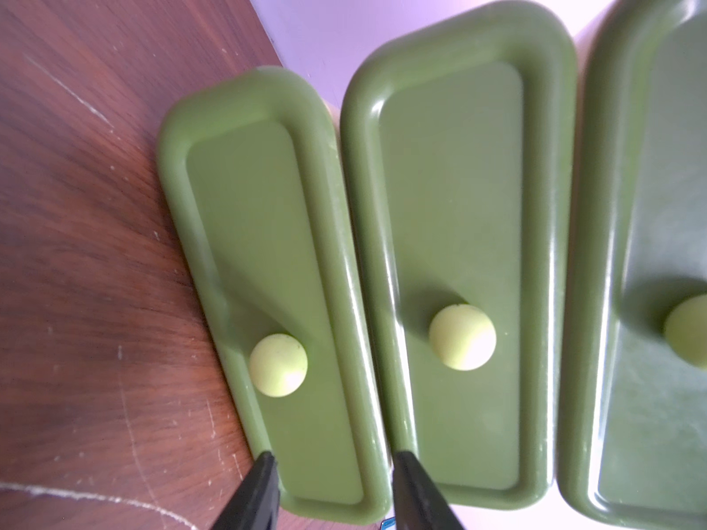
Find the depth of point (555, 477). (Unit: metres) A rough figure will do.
0.14 m

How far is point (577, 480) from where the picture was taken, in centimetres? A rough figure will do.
14 cm

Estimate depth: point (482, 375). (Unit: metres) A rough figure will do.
0.13 m

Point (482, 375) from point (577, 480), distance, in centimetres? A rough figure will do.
7 cm

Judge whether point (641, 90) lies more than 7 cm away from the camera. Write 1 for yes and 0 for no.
1

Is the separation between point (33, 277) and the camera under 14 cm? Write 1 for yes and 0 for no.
1

